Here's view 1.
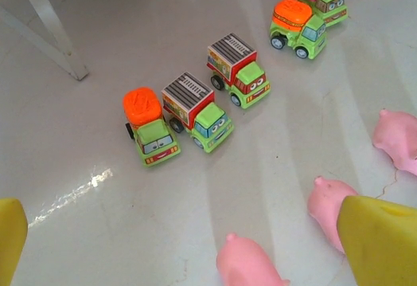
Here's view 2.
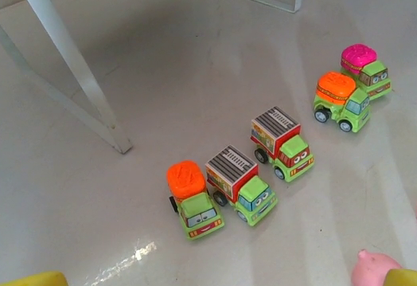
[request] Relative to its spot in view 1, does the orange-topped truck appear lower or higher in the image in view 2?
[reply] Lower
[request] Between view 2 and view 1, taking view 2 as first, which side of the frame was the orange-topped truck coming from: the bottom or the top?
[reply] The bottom
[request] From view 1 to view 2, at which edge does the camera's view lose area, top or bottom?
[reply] Bottom
